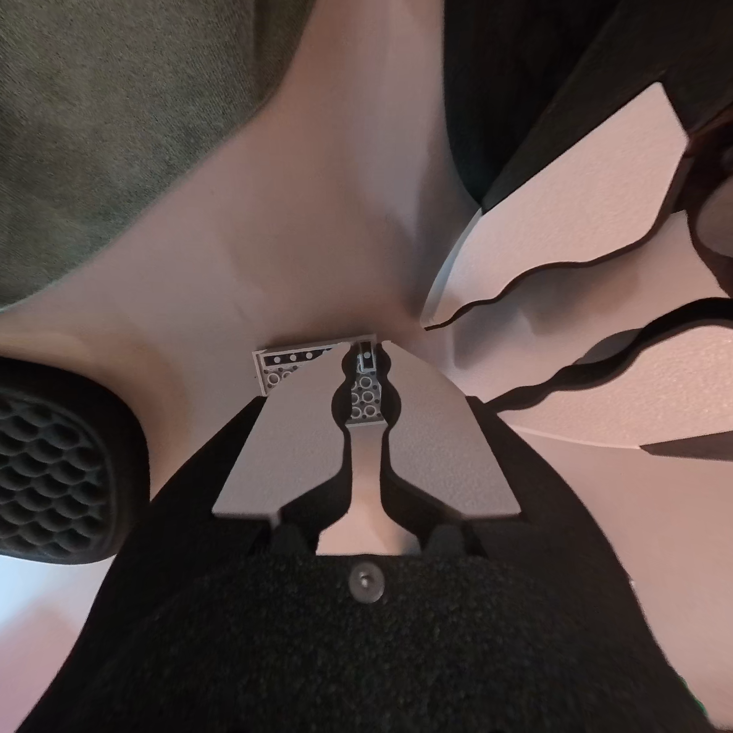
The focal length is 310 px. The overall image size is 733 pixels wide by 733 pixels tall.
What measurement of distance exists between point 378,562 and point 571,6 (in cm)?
17.5

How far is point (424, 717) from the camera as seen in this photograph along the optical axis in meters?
0.037

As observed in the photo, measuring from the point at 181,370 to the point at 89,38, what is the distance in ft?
0.421

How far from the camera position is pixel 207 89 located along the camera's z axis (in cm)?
11.4

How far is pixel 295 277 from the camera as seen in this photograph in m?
0.152

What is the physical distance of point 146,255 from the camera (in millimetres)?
153

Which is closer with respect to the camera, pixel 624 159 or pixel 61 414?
pixel 624 159

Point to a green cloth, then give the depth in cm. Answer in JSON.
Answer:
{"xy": [99, 119], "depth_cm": 10.8}

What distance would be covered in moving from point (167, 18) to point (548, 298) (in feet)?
0.574

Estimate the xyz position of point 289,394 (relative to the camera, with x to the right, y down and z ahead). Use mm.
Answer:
(-24, 9, 96)

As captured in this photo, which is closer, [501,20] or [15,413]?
[501,20]

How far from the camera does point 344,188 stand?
0.460 ft

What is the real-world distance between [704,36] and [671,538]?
23.4 centimetres

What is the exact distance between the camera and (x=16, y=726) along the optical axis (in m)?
0.271

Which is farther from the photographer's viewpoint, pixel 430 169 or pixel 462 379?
pixel 462 379

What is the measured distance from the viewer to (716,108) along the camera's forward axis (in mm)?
55

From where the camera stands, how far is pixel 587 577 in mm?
54

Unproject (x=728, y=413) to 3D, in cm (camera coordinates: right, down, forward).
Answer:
(8.3, 1.1, 7.1)
